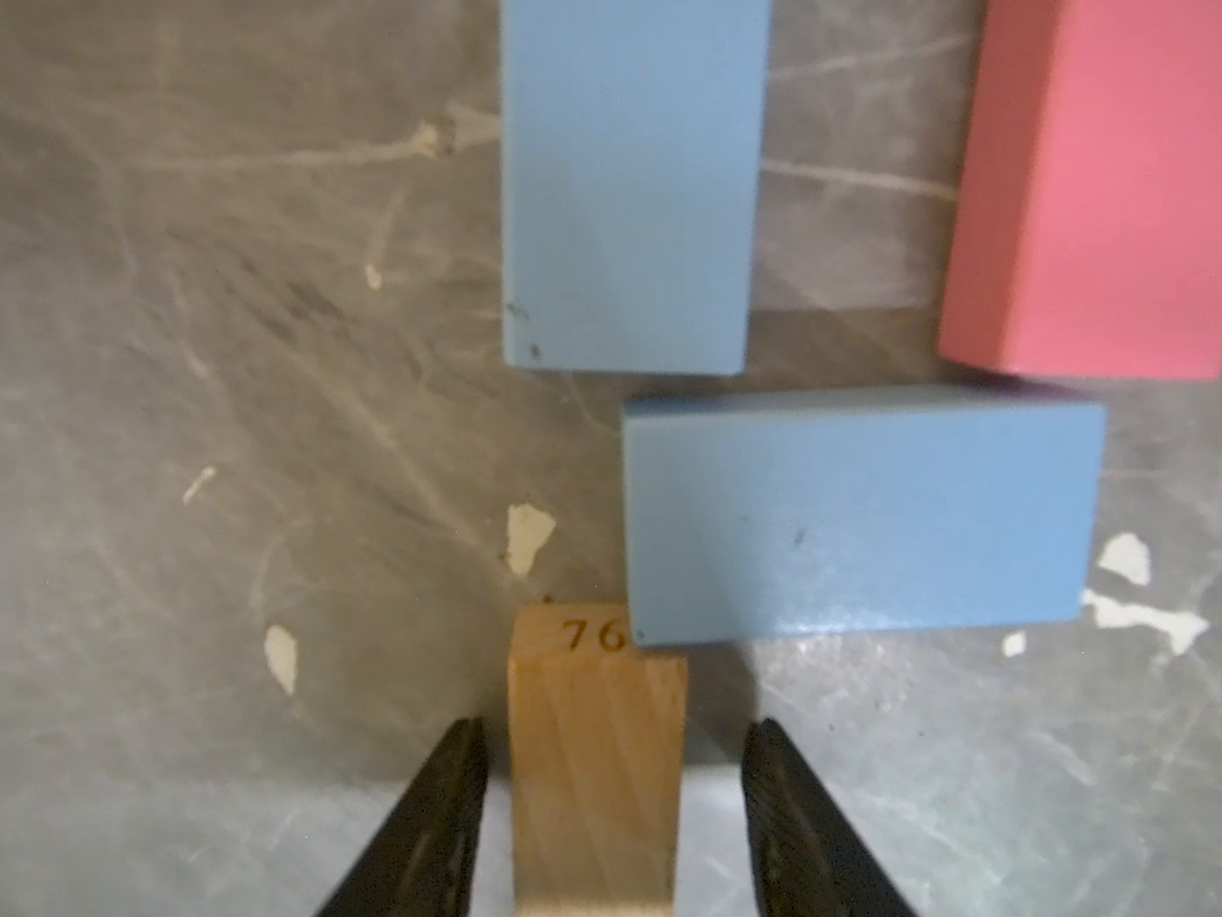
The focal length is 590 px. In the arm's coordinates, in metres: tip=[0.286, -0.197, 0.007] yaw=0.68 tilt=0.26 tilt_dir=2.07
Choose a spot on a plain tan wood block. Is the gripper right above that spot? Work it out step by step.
Plain tan wood block: pixel (595, 810)
Spot straight below the gripper: (604, 752)
Error right in the picture ≈ -0.001 m
Error up in the picture ≈ 0.000 m
Picture right, in the arm's axes = (cos(yaw), sin(yaw)) = (cos(0.68), sin(0.68)) = (0.778, 0.629)
Picture up, in the arm's axes = (-sin(yaw), cos(yaw)) = (-0.629, 0.778)
Move = error right · picture right + error up · picture up = -0.001 · (0.778, 0.629) + 0.000 · (-0.629, 0.778) = (-0.001, -0.001) m
Goal = tip + move = (0.286, -0.197) + (-0.001, -0.001) = (0.285, -0.198) m
Length of the move = √((-0.001)² + (-0.001)²) = 0.001 m
Lined up (within 0.02 m)? 0.001 < 0.02, so yes
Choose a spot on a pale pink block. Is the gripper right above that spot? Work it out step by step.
Pale pink block: pixel (1121, 141)
Spot straight below the gripper: (604, 752)
Error right in the picture ≈ 0.059 m
Error up in the picture ≈ 0.084 m
Picture right, in the arm's axes = (cos(yaw), sin(yaw)) = (cos(0.68), sin(0.68)) = (0.778, 0.629)
Picture up, in the arm's axes = (-sin(yaw), cos(yaw)) = (-0.629, 0.778)
Move = error right · picture right + error up · picture up = 0.059 · (0.778, 0.629) + 0.084 · (-0.629, 0.778) = (-0.007, 0.102) m
Goal = tip + move = (0.286, -0.197) + (-0.007, 0.102) = (0.279, -0.095) m
Length of the move = √((-0.007)² + 0.102²) = 0.102 m
Lined up (within 0.02 m)? 0.102 ≥ 0.02, so no
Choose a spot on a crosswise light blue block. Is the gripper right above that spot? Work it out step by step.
Crosswise light blue block: pixel (858, 515)
Spot straight below the gripper: (604, 752)
Error right in the picture ≈ 0.033 m
Error up in the picture ≈ 0.043 m
Picture right, in the arm's axes = (cos(yaw), sin(yaw)) = (cos(0.68), sin(0.68)) = (0.778, 0.629)
Picture up, in the arm's axes = (-sin(yaw), cos(yaw)) = (-0.629, 0.778)
Move = error right · picture right + error up · picture up = 0.033 · (0.778, 0.629) + 0.043 · (-0.629, 0.778) = (-0.001, 0.054) m
Goal = tip + move = (0.286, -0.197) + (-0.001, 0.054) = (0.285, -0.143) m
Length of the move = √((-0.001)² + 0.054²) = 0.054 m
Lined up (within 0.02 m)? 0.054 ≥ 0.02, so no
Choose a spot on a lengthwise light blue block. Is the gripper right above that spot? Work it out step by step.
Lengthwise light blue block: pixel (627, 141)
Spot straight below the gripper: (604, 752)
Error right in the picture ≈ 0.002 m
Error up in the picture ≈ 0.084 m
Picture right, in the arm's axes = (cos(yaw), sin(yaw)) = (cos(0.68), sin(0.68)) = (0.778, 0.629)
Picture up, in the arm's axes = (-sin(yaw), cos(yaw)) = (-0.629, 0.778)
Move = error right · picture right + error up · picture up = 0.002 · (0.778, 0.629) + 0.084 · (-0.629, 0.778) = (-0.051, 0.067) m
Goal = tip + move = (0.286, -0.197) + (-0.051, 0.067) = (0.235, -0.130) m
Length of the move = √((-0.051)² + 0.067²) = 0.084 m
Lined up (within 0.02 m)? 0.084 ≥ 0.02, so no
